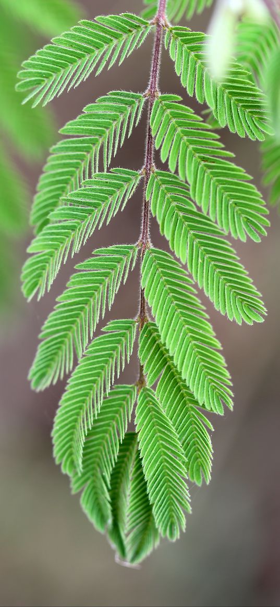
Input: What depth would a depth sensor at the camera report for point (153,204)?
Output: 4.6 inches
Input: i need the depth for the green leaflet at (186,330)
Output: 4.6 inches
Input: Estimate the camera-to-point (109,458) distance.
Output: 5.0 inches
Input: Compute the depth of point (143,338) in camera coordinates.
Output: 4.7 inches
